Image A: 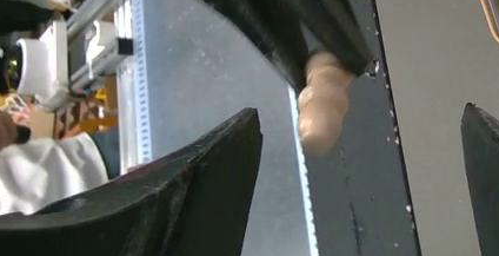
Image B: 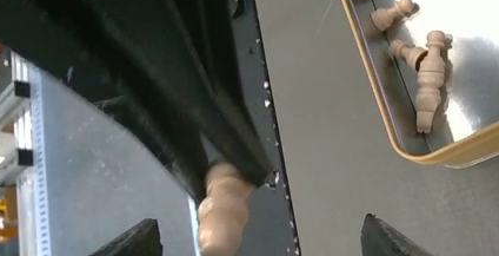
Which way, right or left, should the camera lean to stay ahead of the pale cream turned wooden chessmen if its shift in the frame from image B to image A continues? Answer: right
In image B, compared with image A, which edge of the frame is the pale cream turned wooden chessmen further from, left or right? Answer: right
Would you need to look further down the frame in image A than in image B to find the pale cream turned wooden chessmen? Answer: no
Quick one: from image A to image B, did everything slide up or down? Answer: down
